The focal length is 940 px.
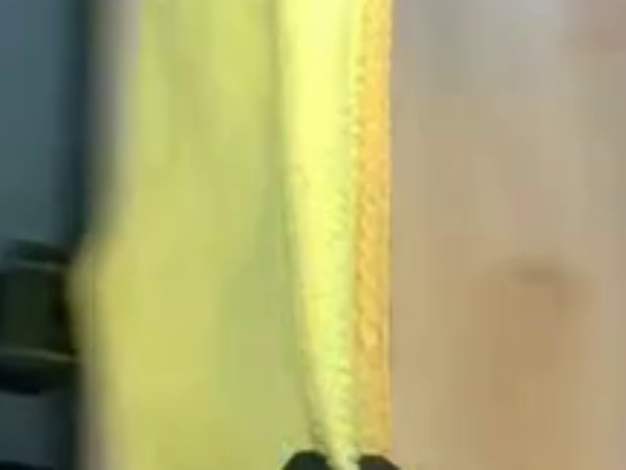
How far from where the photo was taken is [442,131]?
1.396 feet

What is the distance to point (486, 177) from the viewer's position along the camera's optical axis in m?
0.412

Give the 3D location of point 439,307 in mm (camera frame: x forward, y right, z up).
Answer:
(403, 54, -31)

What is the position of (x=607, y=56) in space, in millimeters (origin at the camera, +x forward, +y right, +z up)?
(409, 123, 74)

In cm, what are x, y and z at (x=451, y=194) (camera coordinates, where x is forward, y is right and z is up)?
(41.6, 6.0, 1.7)

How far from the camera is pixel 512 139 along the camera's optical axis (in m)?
0.413

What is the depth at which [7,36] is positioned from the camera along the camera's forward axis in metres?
1.716

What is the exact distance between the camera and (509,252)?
1.310 feet

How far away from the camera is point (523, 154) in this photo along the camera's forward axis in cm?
40.9

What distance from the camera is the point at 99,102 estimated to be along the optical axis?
1.651 feet

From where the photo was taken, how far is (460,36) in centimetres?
43.6

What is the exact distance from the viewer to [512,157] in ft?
1.349
